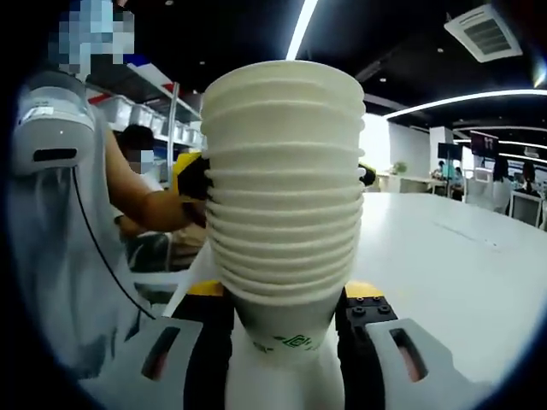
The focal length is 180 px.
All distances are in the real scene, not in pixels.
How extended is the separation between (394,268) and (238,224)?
242mm

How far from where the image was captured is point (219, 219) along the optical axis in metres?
0.073

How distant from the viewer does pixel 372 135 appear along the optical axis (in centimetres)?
507.9

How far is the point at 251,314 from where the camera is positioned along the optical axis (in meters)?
0.072

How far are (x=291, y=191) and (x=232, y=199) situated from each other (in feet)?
0.075

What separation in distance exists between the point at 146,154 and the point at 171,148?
1187 millimetres

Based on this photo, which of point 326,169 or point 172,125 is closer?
point 326,169

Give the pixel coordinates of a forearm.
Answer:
(150,204)

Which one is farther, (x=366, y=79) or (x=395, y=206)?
(x=366, y=79)

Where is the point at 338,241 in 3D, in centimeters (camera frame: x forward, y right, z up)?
(7.0, 2.3, -1.7)

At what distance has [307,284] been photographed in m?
0.068

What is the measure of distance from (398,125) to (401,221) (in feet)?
21.145

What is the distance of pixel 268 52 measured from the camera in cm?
236.3

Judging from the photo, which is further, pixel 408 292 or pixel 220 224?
pixel 408 292

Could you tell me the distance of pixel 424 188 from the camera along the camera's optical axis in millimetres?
3396

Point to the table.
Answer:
(444,256)

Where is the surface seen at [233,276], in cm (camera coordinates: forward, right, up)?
(7.4, -2.2, -3.4)

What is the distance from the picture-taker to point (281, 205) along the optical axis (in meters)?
0.062

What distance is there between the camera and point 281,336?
0.073 meters
